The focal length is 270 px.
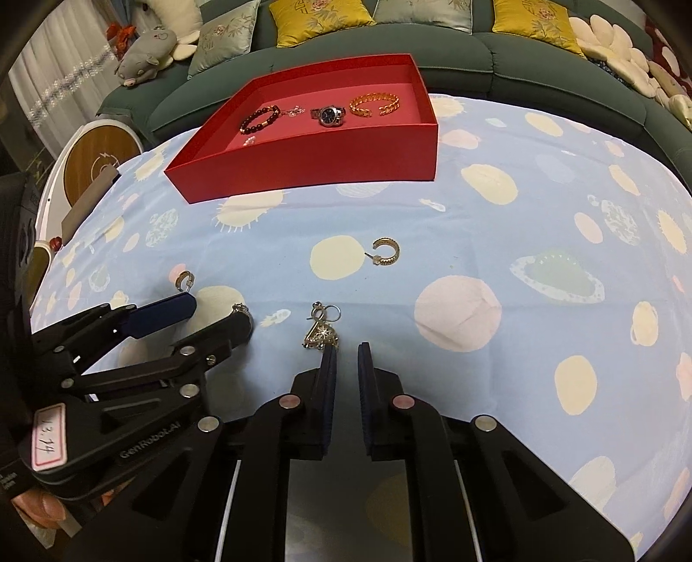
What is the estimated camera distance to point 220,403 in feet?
0.43

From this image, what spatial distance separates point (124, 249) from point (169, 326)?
0.17 m

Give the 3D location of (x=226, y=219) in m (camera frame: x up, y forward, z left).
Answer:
(0.053, 0.208, 0.103)

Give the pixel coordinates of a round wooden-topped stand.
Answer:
[100, 157]

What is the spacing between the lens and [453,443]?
0.204 ft

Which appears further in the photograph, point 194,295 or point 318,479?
point 194,295

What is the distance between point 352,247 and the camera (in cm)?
16.7

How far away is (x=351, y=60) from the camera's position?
0.904 ft

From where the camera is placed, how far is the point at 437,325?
132mm

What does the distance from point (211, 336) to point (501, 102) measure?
97.3 centimetres

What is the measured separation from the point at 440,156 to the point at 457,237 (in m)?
0.09

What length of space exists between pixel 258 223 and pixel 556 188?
9.81 inches

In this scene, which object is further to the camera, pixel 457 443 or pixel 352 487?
pixel 352 487

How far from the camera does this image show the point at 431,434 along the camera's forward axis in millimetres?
61

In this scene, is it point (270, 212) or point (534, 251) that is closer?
point (534, 251)

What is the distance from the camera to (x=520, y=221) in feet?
0.50

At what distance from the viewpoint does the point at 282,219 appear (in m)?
0.19

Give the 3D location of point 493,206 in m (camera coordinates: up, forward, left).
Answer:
(0.053, 0.163, -0.104)
